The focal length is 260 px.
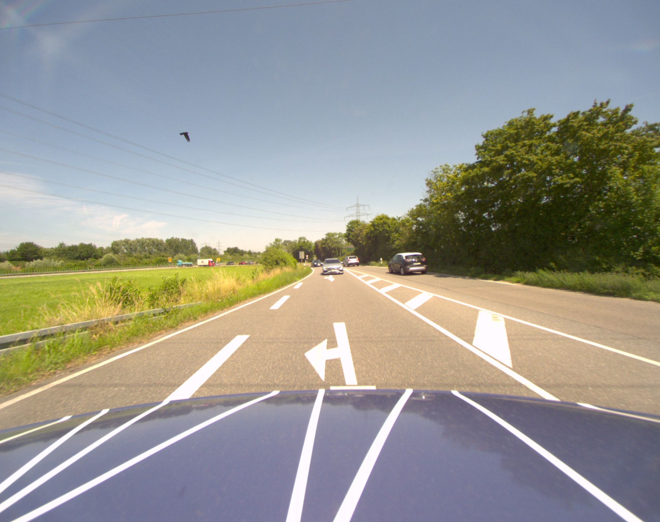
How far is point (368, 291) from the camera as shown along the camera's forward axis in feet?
40.6

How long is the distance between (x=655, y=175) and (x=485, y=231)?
8.10 metres

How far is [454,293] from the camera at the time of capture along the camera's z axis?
1088cm

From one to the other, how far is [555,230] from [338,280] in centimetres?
1192

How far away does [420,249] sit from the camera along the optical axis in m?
26.0

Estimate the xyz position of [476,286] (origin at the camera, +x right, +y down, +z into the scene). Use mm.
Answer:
(7057, 1213, 12753)

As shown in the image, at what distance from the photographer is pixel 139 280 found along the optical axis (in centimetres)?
4286

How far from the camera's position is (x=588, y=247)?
36.2 ft

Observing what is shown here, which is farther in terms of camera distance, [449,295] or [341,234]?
[341,234]

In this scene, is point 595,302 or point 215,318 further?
point 595,302

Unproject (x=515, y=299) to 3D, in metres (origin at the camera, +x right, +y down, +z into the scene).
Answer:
(6.33, 1.32, 9.09)

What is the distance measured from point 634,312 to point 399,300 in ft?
19.6

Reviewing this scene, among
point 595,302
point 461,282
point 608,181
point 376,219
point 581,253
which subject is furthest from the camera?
point 376,219

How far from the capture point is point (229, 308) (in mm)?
8465

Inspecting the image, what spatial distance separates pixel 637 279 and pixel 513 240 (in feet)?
19.4

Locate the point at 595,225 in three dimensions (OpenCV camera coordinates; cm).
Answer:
(1064, -143, 1074)

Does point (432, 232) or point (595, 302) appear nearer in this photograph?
point (595, 302)

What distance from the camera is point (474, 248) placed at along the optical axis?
1843cm

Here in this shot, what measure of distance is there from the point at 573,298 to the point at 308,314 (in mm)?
8964

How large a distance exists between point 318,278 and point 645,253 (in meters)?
17.0

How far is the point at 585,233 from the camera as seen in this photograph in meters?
11.1

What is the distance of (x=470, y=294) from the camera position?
10406 millimetres

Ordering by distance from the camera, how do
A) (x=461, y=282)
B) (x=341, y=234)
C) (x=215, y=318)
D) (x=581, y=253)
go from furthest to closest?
(x=341, y=234), (x=461, y=282), (x=581, y=253), (x=215, y=318)
